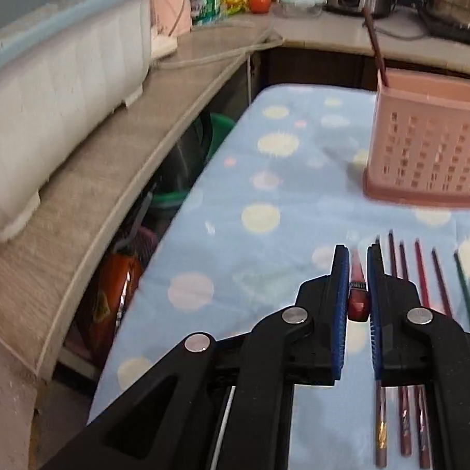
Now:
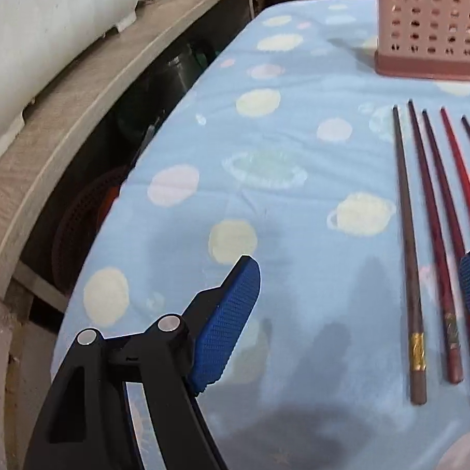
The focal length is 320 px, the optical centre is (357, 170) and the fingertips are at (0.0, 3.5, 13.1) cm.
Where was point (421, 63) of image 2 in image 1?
[404, 193]
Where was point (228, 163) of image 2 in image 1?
[238, 278]
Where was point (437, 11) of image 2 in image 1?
[424, 154]
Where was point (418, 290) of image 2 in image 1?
[385, 394]
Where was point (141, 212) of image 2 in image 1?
[164, 312]
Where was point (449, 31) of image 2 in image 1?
[432, 170]
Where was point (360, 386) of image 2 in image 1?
[341, 455]
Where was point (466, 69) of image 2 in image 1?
[442, 199]
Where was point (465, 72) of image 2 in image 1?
[441, 200]
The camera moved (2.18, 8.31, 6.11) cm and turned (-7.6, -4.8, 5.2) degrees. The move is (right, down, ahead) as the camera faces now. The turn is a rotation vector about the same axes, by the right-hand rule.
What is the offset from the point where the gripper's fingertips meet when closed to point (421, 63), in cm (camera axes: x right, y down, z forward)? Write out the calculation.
Same point in image 1: (404, 193)
Lens distortion: too large to triangulate
Depth ~ 32.2 cm
Right of the camera ~ 6.8 cm
Down from the camera ~ -11.4 cm
Offset = (right, down, depth) - fingertips = (6.8, -11.4, 32.2) - (0.0, 3.5, 13.1) = (6.8, -14.9, 19.1) cm
Would the fingertips close on that exact spot? no
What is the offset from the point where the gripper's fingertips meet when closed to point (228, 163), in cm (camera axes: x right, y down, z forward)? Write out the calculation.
Same point in image 1: (238, 278)
Lens distortion: too large to triangulate
Depth ~ 24.8 cm
Right of the camera ~ -10.6 cm
Down from the camera ~ -0.6 cm
Offset = (right, down, depth) - fingertips = (-10.6, -0.6, 24.8) - (0.0, 3.5, 13.1) = (-10.6, -4.1, 11.7) cm
Would the fingertips close on that exact spot? no
